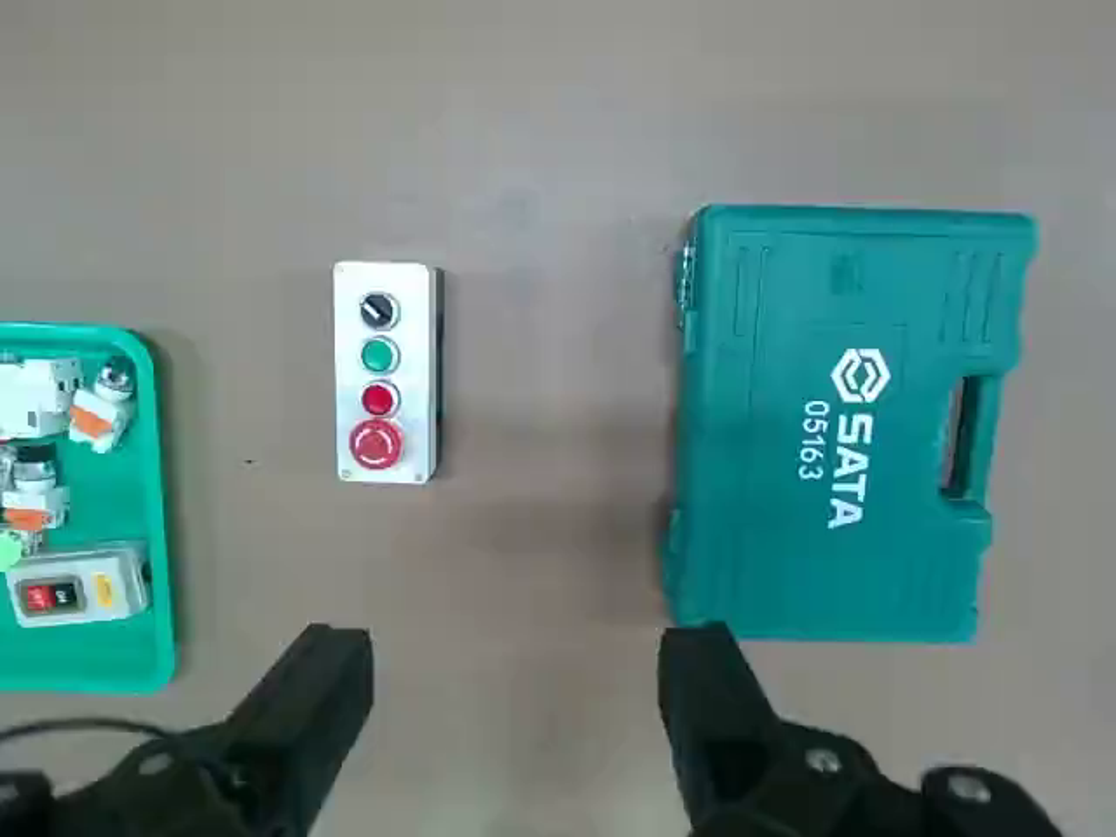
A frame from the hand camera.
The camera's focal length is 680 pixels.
1. Tell me the distance between the white button box located at (384, 372) and the red emergency stop button located at (375, 445). Give it in metres.
0.056
2. Find the true width of the red emergency stop button. Give it in metres.
0.039
3. How far off is the white button box from whoever took this picture, in metres?
0.508
